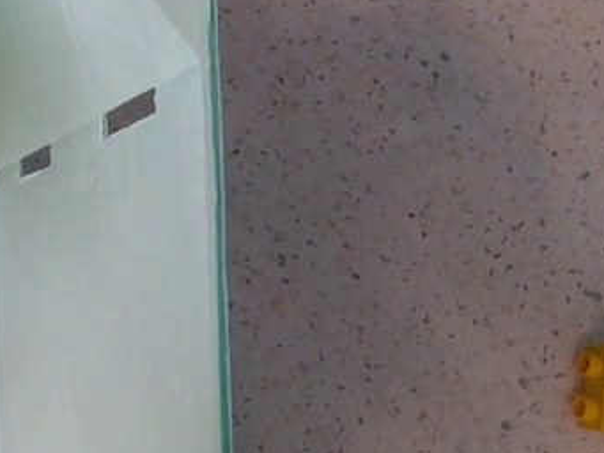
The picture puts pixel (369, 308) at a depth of 10 in.
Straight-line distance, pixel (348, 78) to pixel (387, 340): 4 in.
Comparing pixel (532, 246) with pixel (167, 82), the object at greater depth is pixel (532, 246).
